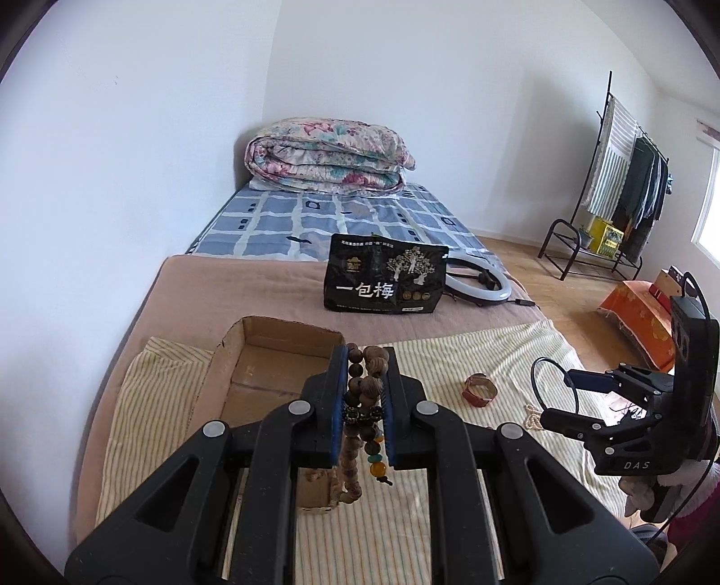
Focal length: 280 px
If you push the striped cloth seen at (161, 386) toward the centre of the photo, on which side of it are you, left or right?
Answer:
Left.
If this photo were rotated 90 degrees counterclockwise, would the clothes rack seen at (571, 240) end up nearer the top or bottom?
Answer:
Top.
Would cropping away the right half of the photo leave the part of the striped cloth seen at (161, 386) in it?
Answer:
Yes.
